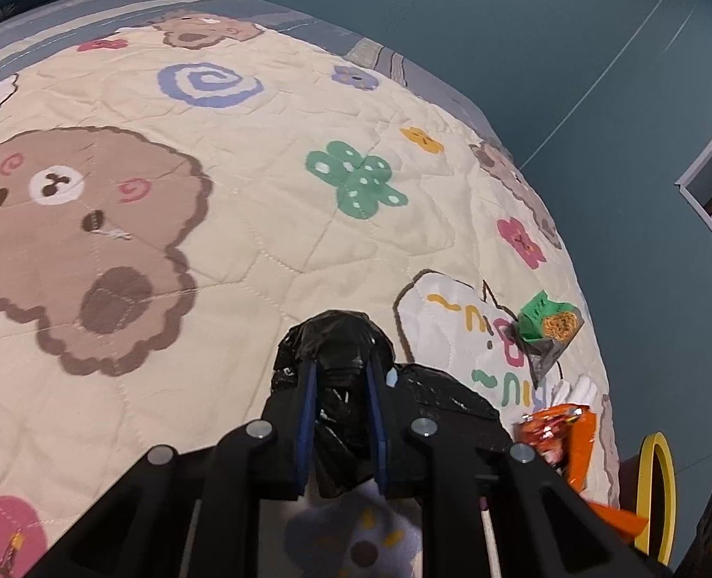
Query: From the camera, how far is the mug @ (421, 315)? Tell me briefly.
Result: I'd need a view that shows the mug, and this one doesn't.
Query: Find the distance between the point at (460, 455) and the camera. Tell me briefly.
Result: The camera is 6.4 centimeters from the point at (460, 455).
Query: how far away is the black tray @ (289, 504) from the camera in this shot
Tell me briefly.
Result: I don't see the black tray anywhere in the frame.
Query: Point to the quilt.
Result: (244, 225)
